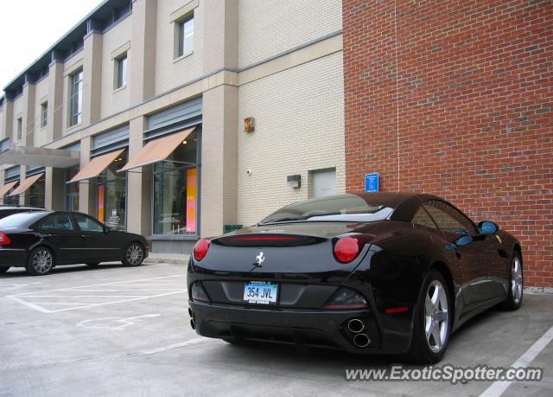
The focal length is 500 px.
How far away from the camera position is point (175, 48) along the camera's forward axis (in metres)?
18.0

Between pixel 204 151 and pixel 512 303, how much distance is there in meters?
11.2

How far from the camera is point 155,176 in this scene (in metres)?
18.4

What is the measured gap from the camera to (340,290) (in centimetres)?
337

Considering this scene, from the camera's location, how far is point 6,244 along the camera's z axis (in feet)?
35.1

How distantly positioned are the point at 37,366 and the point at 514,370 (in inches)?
146

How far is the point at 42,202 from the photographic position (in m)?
29.4

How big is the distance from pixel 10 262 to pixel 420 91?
9.09 meters

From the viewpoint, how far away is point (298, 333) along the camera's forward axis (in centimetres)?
346

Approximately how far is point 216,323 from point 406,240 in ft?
5.12

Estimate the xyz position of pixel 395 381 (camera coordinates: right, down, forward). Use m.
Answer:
(0.81, 1.25, 3.42)

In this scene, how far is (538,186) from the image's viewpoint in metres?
7.39

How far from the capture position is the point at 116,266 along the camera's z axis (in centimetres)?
1323

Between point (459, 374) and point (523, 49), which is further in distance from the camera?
point (523, 49)

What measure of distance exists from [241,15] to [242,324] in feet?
43.9

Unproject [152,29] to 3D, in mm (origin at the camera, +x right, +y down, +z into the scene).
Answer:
(-4703, -6390, 19000)

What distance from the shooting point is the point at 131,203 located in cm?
1931

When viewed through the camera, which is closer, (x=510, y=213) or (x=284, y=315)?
(x=284, y=315)

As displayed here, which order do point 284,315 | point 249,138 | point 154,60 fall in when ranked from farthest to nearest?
point 154,60, point 249,138, point 284,315

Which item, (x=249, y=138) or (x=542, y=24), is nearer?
(x=542, y=24)

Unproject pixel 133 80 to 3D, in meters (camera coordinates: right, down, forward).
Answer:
(-5.59, -4.60, 19.59)

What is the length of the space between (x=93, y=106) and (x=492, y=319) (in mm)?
21445

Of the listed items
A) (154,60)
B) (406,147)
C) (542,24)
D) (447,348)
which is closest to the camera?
(447,348)
